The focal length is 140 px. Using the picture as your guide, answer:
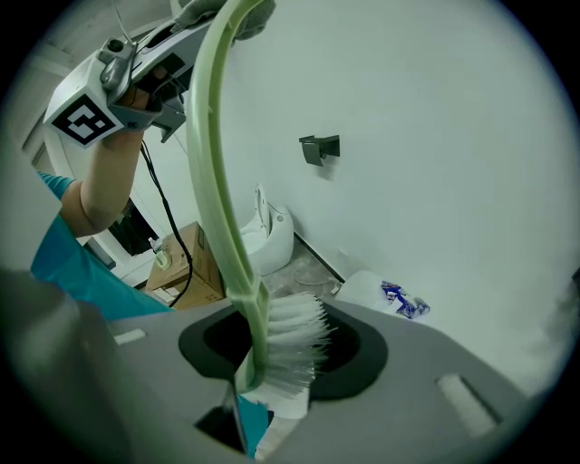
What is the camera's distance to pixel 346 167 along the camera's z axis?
57.0 centimetres

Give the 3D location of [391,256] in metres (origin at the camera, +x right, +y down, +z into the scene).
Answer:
(0.490, 0.127, 0.558)

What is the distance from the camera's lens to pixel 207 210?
57mm

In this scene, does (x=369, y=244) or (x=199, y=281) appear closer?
(x=369, y=244)

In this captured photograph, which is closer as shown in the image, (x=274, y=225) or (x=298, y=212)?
(x=274, y=225)

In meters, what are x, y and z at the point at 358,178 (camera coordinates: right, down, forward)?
(0.308, -0.226, 0.543)

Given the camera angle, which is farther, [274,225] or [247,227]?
[247,227]

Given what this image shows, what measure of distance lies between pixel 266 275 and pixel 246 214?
838 mm

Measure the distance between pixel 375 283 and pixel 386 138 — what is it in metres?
0.526

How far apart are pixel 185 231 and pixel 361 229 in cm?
159.5

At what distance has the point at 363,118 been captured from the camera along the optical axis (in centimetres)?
37.6

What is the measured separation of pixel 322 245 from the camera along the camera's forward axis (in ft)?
3.787

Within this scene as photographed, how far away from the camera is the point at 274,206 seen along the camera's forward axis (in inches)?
44.38

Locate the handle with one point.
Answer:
(215,172)

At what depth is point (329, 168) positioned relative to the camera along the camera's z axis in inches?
26.13

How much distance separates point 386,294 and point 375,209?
1.139ft

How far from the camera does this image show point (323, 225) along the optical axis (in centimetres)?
99.6

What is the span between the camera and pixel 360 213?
0.631 meters
